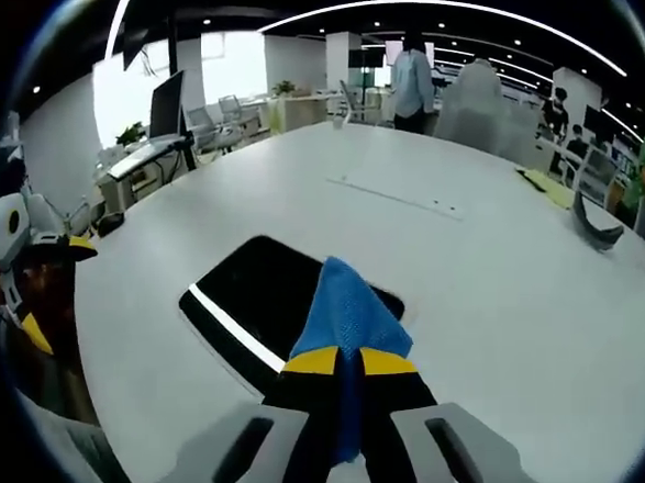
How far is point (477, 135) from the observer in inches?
29.78

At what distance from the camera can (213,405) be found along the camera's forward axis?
155 mm

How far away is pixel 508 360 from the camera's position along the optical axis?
0.16 metres

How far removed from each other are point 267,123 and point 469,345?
4711 mm

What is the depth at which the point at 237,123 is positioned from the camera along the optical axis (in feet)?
11.37

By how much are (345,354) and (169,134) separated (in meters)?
0.86

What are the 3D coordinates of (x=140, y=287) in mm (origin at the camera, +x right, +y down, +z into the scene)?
(-284, 69, 271)

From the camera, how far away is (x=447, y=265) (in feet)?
0.89

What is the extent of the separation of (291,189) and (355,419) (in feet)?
1.42

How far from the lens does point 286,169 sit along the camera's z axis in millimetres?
557

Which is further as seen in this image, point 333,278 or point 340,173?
point 340,173

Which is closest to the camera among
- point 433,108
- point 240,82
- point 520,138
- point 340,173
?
point 340,173

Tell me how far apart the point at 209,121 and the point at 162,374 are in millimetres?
3075

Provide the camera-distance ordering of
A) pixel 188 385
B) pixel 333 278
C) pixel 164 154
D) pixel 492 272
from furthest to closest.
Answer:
pixel 164 154 > pixel 492 272 > pixel 188 385 > pixel 333 278

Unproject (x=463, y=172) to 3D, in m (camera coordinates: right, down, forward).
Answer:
(0.370, -0.185, 0.514)

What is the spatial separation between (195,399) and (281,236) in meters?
0.25

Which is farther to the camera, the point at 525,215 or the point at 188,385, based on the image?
the point at 525,215

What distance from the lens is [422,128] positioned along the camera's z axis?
200.0cm

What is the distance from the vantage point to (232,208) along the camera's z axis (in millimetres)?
424

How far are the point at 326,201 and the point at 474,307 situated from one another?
11.72 inches

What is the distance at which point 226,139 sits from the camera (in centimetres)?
285.8

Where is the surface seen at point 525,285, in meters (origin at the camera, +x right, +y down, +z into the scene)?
(0.277, 0.061, 0.222)
